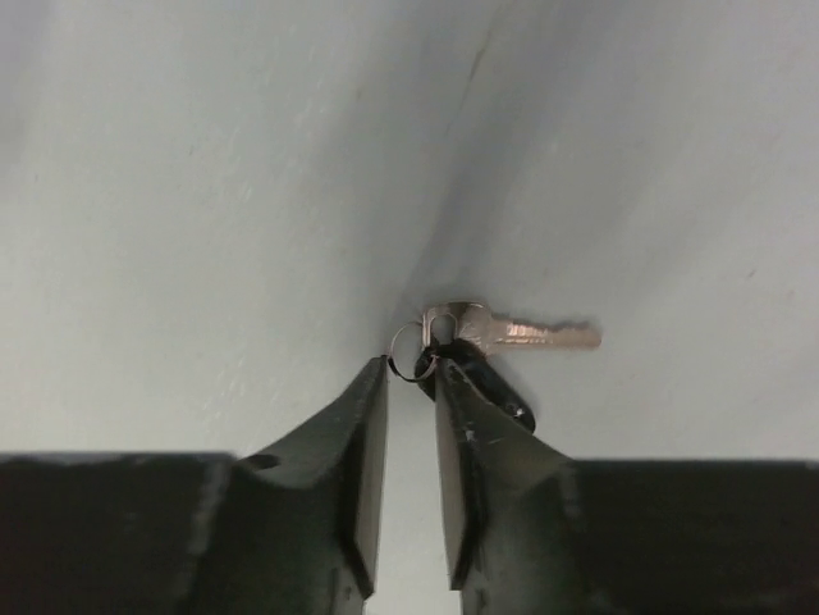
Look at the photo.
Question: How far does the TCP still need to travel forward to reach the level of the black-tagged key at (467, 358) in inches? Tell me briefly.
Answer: About 0.2 inches, forward only.

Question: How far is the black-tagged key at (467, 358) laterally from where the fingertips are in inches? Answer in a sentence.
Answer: My estimate is 0.7 inches right.

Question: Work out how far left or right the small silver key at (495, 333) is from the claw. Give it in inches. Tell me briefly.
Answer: Maybe 1.0 inches right.

